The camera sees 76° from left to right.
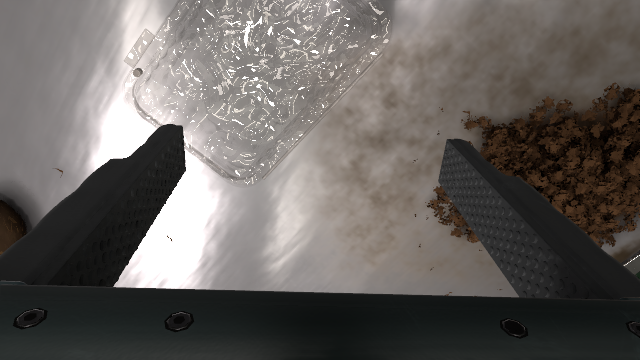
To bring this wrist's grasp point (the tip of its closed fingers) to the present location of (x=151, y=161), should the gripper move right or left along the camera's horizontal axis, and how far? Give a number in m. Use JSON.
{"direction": "left", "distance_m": 0.062}

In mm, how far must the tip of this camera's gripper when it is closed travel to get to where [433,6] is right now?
184

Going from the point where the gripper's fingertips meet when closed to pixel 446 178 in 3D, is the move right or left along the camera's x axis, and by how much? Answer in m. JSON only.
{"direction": "right", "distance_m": 0.065}

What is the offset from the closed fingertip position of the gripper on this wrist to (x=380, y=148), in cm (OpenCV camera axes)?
(5.6, -1.6, 16.5)

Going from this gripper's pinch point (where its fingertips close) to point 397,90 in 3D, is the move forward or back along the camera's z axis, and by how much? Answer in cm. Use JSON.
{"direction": "forward", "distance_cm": 13.9}

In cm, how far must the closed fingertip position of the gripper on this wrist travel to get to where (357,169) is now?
17.9

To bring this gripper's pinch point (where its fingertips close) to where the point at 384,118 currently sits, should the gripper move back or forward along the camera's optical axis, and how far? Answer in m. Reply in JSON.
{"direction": "forward", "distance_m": 0.151}

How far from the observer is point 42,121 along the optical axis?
366 mm

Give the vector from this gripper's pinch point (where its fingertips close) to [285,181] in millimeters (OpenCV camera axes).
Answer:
(-31, 14, 182)

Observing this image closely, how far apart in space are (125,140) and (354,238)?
0.772 feet

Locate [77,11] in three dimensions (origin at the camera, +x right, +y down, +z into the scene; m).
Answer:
(-0.189, -0.131, 0.323)

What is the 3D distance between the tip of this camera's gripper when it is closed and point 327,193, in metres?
0.190

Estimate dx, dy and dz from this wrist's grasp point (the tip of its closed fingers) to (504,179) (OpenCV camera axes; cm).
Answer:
(7.4, 1.3, -4.6)

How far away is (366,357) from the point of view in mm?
66

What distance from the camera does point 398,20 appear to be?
32.1 cm

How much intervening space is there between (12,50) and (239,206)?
8.92 inches

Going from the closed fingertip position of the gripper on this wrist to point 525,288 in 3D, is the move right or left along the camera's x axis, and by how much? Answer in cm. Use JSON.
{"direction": "right", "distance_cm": 6.7}

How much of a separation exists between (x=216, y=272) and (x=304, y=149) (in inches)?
6.86

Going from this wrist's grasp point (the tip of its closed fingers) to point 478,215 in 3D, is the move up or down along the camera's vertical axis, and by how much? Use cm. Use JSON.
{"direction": "down", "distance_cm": 2.7}

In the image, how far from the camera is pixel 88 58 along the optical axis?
1.114 ft
